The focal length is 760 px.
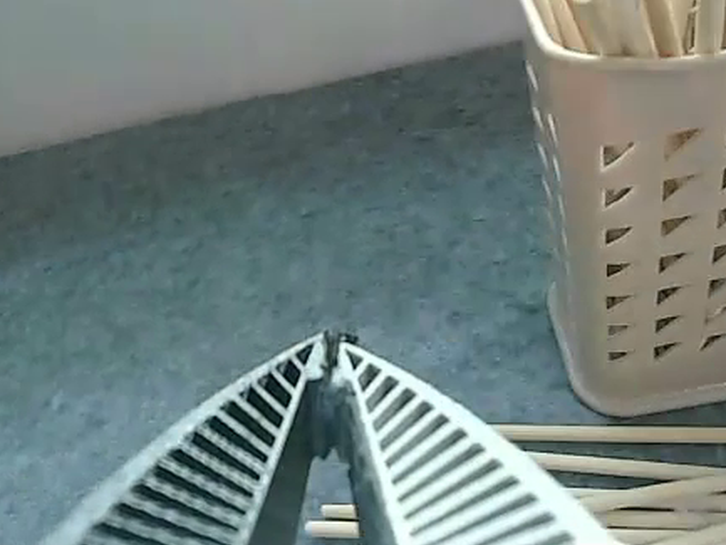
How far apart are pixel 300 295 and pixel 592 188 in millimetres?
196

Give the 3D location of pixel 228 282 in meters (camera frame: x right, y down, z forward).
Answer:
(-0.069, 0.005, 0.391)

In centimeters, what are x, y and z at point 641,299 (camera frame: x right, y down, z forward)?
(8.6, 0.8, 23.6)

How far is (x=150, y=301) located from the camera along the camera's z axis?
398 mm

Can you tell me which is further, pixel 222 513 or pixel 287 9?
pixel 287 9

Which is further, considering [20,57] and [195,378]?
[20,57]

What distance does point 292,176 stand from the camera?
0.439m

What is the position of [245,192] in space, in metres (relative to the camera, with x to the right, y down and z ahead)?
(-0.069, -0.047, 0.440)

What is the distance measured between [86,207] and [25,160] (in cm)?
9.1

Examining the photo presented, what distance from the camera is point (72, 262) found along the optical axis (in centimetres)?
43.6

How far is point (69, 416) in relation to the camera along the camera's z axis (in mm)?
358

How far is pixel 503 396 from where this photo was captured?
1.003 ft

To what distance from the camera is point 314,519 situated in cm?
29.1

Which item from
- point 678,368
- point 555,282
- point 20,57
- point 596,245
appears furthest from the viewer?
point 20,57

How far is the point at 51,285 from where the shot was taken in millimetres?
427

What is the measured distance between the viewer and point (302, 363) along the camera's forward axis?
5.05 inches

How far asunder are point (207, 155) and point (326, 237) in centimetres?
12.5

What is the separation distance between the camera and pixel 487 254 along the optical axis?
0.359 m

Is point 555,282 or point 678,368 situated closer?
point 678,368

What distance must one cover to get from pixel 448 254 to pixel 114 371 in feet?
0.561

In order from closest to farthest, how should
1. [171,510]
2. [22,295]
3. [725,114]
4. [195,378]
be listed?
[171,510]
[725,114]
[195,378]
[22,295]

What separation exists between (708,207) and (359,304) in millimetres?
183

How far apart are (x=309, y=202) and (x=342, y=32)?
121 millimetres
